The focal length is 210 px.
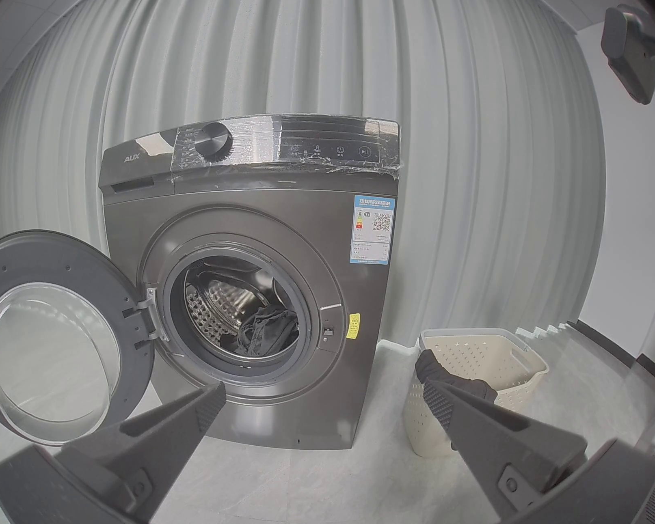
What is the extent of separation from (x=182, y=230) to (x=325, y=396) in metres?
0.47

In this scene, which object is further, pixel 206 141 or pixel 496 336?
pixel 496 336

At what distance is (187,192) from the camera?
1.027 ft

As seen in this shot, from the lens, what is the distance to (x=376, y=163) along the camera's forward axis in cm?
30.6

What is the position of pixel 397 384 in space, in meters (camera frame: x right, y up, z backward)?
(0.310, -0.532, -0.806)

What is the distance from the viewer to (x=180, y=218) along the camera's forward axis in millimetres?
330

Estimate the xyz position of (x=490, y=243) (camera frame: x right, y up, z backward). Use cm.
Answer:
(84.5, 11.0, -93.7)

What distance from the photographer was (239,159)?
11.72 inches

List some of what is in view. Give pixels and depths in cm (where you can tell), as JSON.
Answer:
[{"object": "washing machine", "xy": [255, 292], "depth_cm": 67.4}, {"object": "dark grey garment", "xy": [450, 378]}, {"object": "cream laundry basket", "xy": [512, 356]}]

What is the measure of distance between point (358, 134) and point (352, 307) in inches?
11.44

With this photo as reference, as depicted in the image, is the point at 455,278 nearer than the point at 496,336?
No

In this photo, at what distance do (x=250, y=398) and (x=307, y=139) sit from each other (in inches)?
22.26

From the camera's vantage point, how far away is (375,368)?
0.92 m

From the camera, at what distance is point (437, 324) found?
1035mm

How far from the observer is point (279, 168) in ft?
1.01

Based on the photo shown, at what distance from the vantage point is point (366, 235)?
0.34 meters

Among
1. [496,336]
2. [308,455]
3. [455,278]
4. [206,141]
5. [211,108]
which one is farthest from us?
[455,278]

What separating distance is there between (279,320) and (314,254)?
0.31 m
